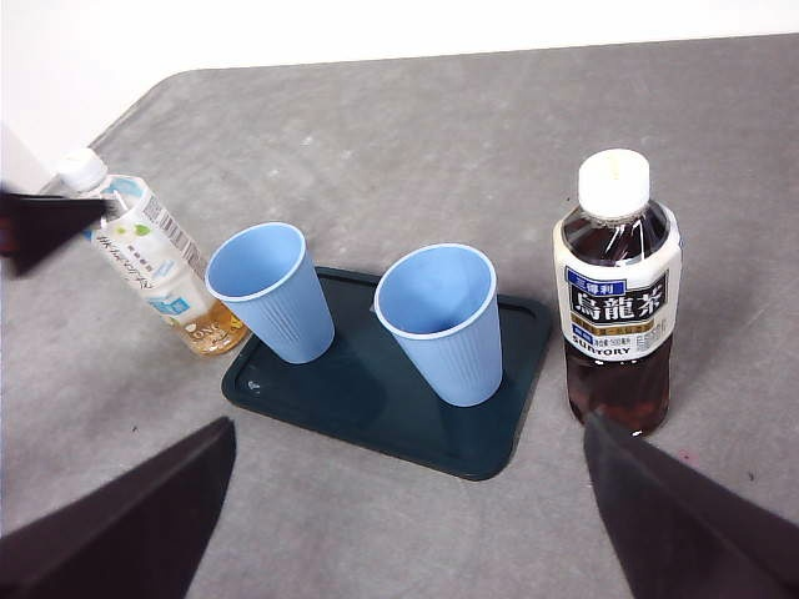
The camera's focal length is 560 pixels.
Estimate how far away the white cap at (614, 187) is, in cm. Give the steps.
Real size ≈ 3.2 cm
Endpoints: (614, 149), (614, 217)
Size in the image = 217 − 149 = 68 px
Depth = focal length × real size ÷ size in the image = 560 × 3.2 ÷ 68 = 26.4 cm
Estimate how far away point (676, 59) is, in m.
0.636
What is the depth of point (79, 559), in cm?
7.3
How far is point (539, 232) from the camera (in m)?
0.524
